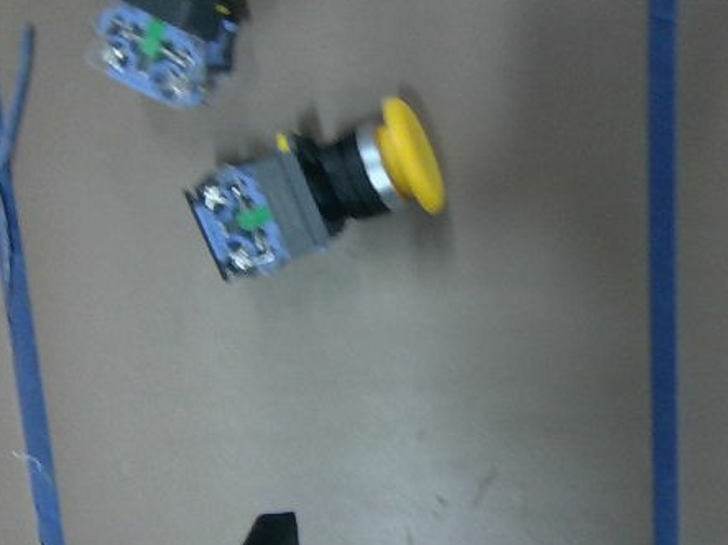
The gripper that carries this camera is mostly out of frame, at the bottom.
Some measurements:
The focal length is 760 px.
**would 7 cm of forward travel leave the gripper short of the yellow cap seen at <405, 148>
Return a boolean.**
True

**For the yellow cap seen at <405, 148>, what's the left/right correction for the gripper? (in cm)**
Left by 3.3 cm

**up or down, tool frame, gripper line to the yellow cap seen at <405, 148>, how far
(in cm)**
Up by 8.1 cm

